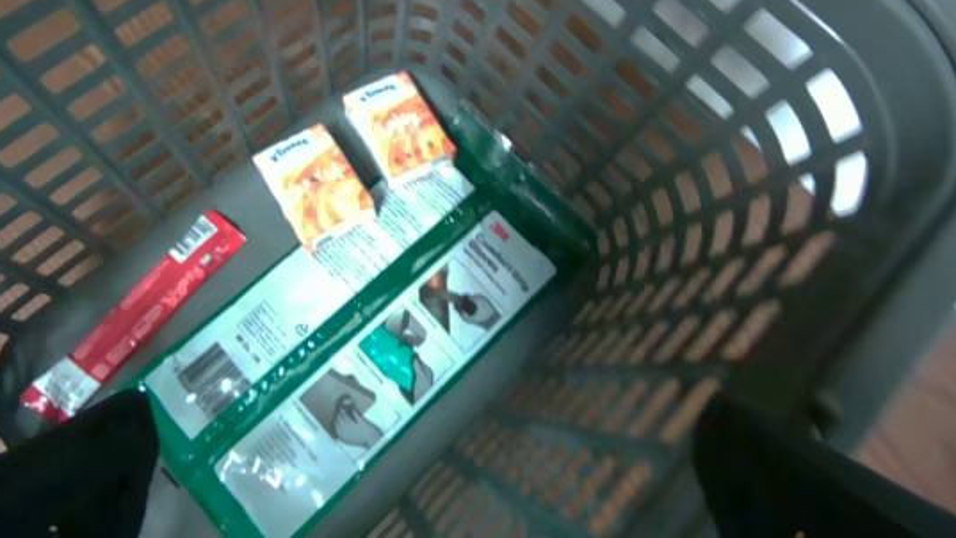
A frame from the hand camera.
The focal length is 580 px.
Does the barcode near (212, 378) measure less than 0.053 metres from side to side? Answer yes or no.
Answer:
yes
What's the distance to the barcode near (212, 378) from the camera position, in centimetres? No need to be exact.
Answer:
35 centimetres
